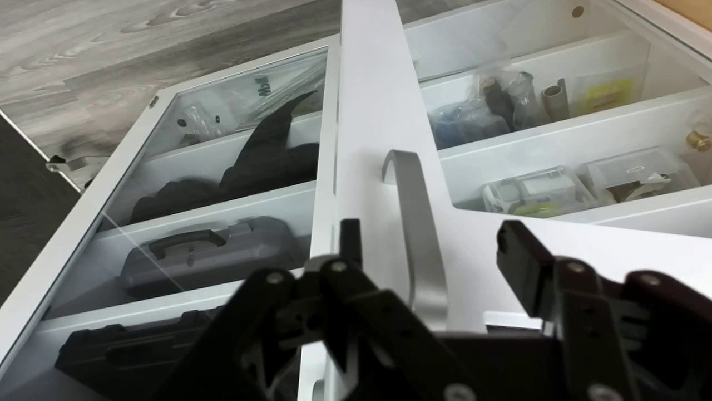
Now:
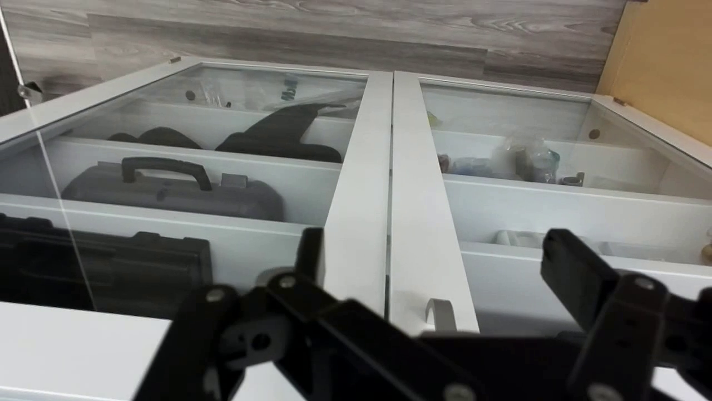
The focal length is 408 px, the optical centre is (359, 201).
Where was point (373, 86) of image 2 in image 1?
[334, 61]
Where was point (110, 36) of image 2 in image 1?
[92, 91]
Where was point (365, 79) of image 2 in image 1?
[325, 51]
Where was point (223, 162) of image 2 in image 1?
[225, 213]
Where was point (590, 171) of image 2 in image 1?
[569, 74]
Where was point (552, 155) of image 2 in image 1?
[524, 76]
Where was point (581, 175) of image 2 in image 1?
[561, 81]
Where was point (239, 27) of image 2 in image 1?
[195, 38]
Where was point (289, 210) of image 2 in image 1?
[297, 230]
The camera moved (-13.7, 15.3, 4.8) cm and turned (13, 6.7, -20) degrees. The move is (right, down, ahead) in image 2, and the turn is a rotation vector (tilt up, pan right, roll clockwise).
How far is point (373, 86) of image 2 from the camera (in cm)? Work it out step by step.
In image 1: (334, 61)
Lens distortion: small
With the camera's turn undone = (334, 61) rotated by (-13, -6.7, 20) degrees = (321, 148)
Disparity in y = 148 - 86 = 62 px
Pixels from centre = 148 - 201 = -53 px
Depth = (focal length × move down - pixels from centre × move ahead) / disparity = (408 × 15.3 - (-53) × 4.8) / 62 = (6242.4 - (-254.4)) / 62 = 6496.8 / 62 = 104.8 cm
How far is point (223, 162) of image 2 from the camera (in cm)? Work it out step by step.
In image 1: (225, 213)
Lens distortion: small
With the camera's turn undone = (225, 213) rotated by (-13, -6.7, 20) degrees = (155, 249)
Disparity in y = 249 - 162 = 87 px
Pixels from centre = 249 - 201 = 48 px
Depth = (focal length × move down - pixels from centre × move ahead) / disparity = (408 × 15.3 - 48 × 4.8) / 87 = (6242.4 - 230.4) / 87 = 6012 / 87 = 69.1 cm
